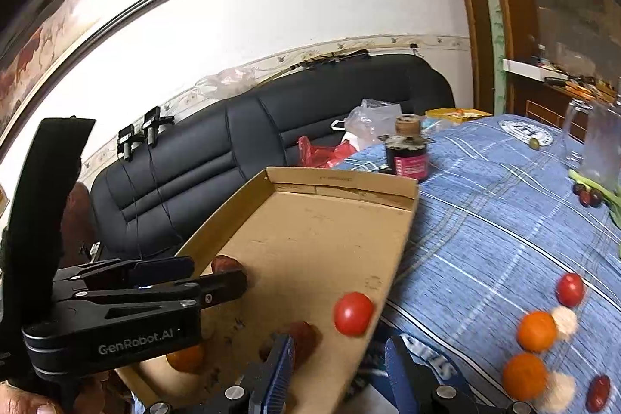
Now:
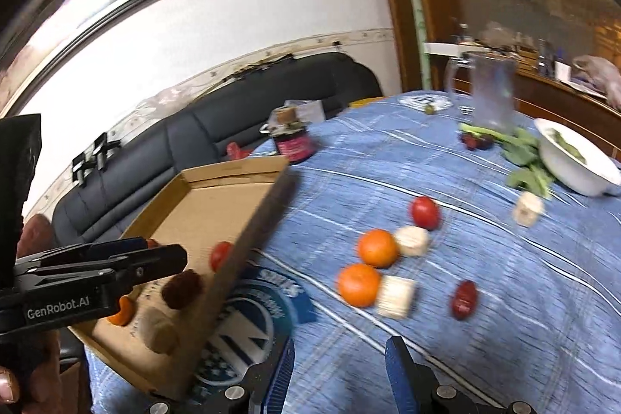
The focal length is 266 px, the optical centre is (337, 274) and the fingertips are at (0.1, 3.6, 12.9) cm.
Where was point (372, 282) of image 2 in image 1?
[540, 378]
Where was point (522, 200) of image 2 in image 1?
out of view
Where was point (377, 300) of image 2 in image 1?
[542, 397]
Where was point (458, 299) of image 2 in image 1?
[599, 396]
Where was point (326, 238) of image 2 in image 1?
[475, 303]
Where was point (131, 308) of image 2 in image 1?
[202, 351]
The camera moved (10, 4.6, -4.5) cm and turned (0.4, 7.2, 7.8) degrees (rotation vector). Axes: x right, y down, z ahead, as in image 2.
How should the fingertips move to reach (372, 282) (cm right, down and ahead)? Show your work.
Same point in image 1: (540, 378)
Lens distortion: too large to triangulate
Depth by eye: about 18.5 cm
Right of the camera = (x - centre x) * depth / focal length = (372 - 337) * 18.5 / 266 = 2.4 cm
Down from the camera = (y - centre y) * depth / focal length = (282 - 274) * 18.5 / 266 = 0.6 cm
From the fingertips = (right, down, depth) - fingertips = (2.4, 0.6, 18.5) - (0.1, 3.6, 12.9) = (2.3, -3.0, 5.6) cm
Between the fingers? no
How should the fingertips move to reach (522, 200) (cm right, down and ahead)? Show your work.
Same point in image 1: out of view, so can't triangulate
Depth by eye: about 20.9 cm
Right of the camera: about 18.3 cm
Down from the camera: about -7.3 cm
From the fingertips = (right, down, depth) - fingertips = (18.3, -7.3, 20.9) - (0.1, 3.6, 12.9) = (18.2, -10.9, 8.0) cm
Between the fingers? no
